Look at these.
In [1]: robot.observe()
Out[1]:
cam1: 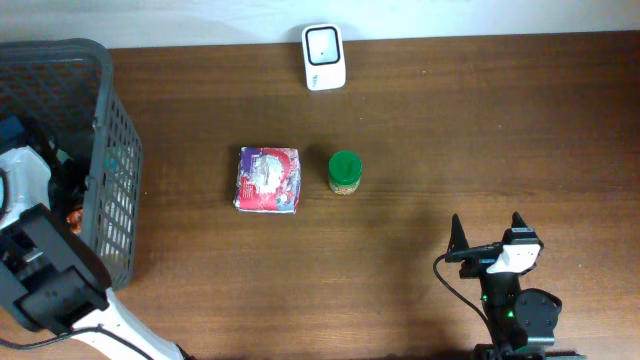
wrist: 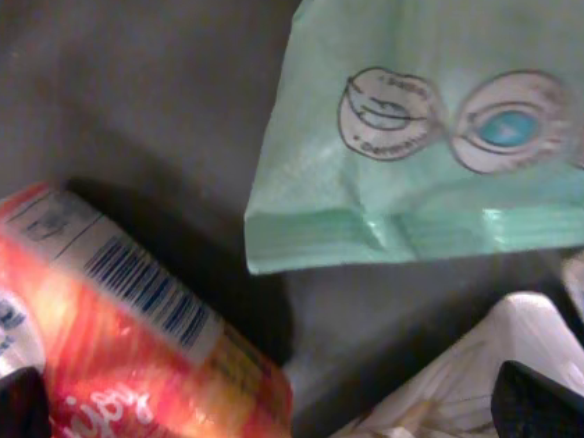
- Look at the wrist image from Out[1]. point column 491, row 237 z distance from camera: 0.073 meters
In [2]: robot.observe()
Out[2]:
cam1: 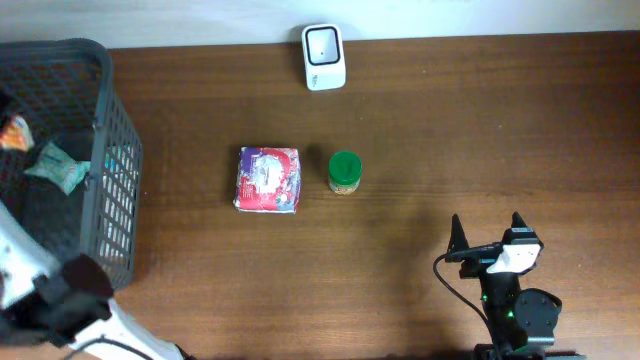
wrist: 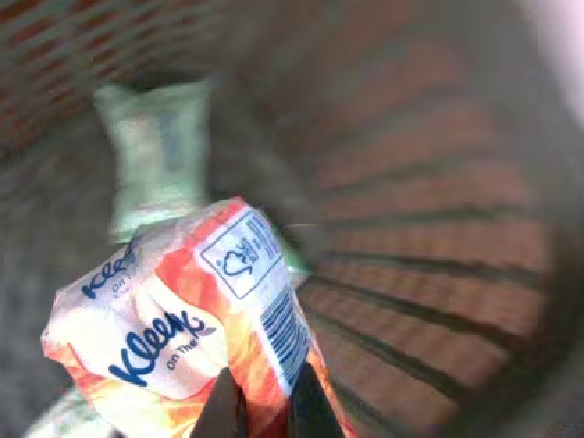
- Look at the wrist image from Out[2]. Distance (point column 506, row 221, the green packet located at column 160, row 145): 0.239 meters
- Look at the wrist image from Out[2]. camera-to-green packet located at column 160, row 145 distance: 0.337 meters
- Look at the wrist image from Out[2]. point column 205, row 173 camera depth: 0.383 meters
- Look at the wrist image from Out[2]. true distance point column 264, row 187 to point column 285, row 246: 0.056 meters
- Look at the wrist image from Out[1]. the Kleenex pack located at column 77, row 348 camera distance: 0.079 meters
